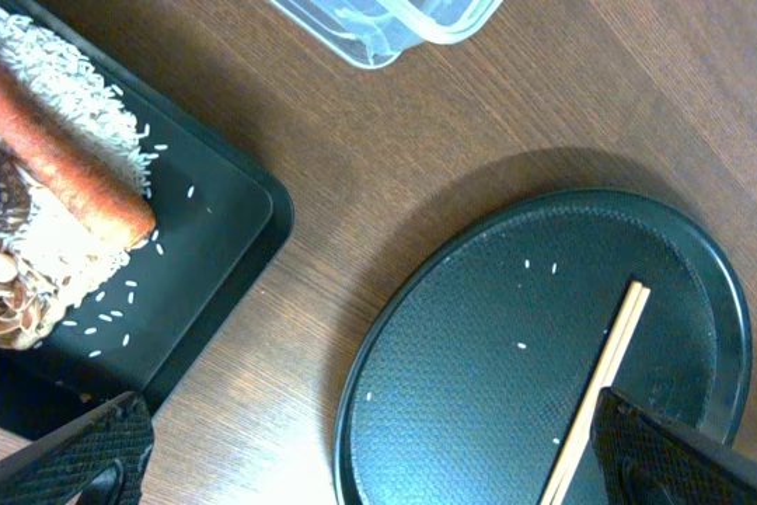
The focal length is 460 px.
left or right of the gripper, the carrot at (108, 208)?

Left

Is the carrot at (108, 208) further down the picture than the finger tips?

No

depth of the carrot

Approximately 227 millimeters

